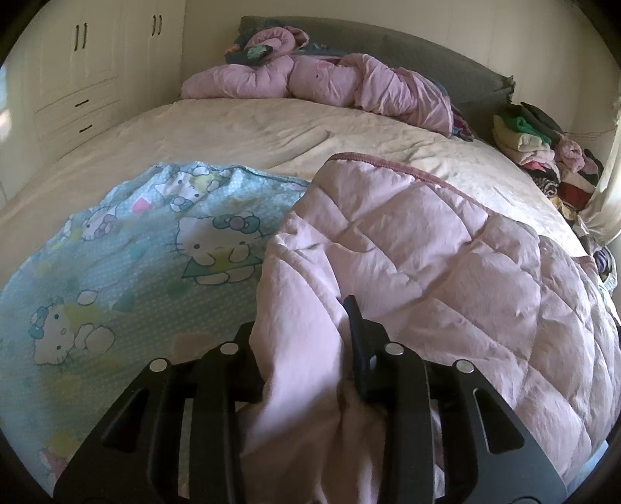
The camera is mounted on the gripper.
Q: Locate the bed and estimate the distance from the camera (inches).
A: x=241, y=128, 22.6 inches
Q: Which object has the greater depth, the point at x=215, y=207 or the point at x=189, y=347?
A: The point at x=215, y=207
Q: At which pixel can you see a crumpled pink duvet, and how far away, in inches?
A: x=330, y=85, 35.3 inches
Q: What distance is there between the point at x=172, y=368 and the point at x=446, y=112 in inches?
A: About 45.8 inches
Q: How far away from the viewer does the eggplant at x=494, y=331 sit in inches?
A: Eggplant not found
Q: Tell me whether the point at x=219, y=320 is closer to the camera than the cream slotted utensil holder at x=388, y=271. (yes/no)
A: Not in the image
